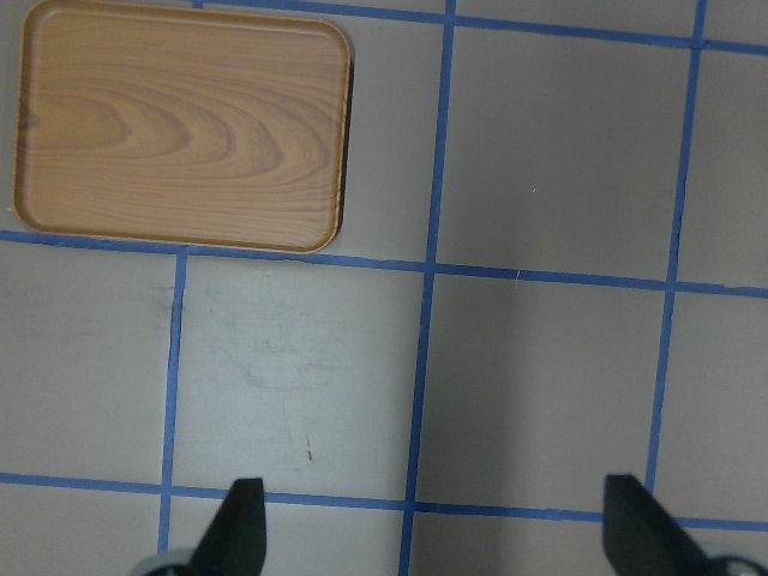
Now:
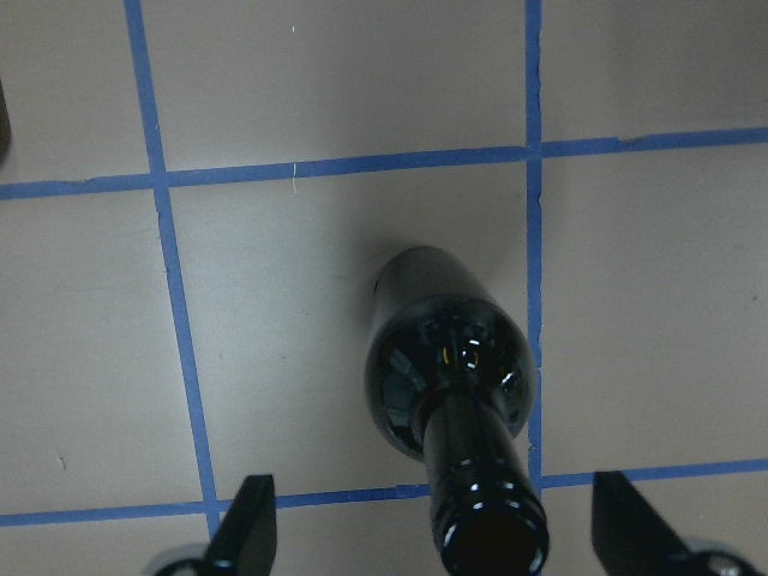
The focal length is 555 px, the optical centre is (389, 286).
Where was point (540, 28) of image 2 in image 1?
[682, 213]
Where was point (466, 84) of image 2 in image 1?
[633, 239]
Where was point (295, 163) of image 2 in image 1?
[519, 270]
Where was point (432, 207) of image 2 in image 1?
[601, 311]
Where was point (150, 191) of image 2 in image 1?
[422, 273]
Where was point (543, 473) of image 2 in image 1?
hidden
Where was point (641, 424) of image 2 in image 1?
[724, 485]
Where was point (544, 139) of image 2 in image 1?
[678, 279]
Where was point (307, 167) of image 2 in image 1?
[526, 274]
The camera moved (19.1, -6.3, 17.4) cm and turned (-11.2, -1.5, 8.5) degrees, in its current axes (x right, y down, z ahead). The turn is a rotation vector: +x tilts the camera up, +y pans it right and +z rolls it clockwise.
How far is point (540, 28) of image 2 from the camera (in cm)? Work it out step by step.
Same point in image 1: (682, 213)
Lens distortion: small
Corrected for the turn = (682, 213) rotated by (11.2, 1.5, -8.5) degrees = (694, 49)
Disparity in x = 694 - 540 = 154 px
Pixels from centre = 694 - 389 = 305 px
Depth = (focal length * move right - pixels from centre * move ahead) / disparity = (555 * 19.1 - 305 * 17.4) / 154 = (10600.5 - 5307) / 154 = 5293.5 / 154 = 34.4 cm
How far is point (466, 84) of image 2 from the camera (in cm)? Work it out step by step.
Same point in image 1: (633, 239)
Lens distortion: small
Corrected for the turn = (633, 239) rotated by (11.2, 1.5, -8.5) degrees = (643, 86)
Disparity in x = 643 - 466 = 177 px
Pixels from centre = 643 - 389 = 254 px
Depth = (focal length * move right - pixels from centre * move ahead) / disparity = (555 * 19.1 - 254 * 17.4) / 177 = (10600.5 - 4419.6) / 177 = 6180.9 / 177 = 34.9 cm
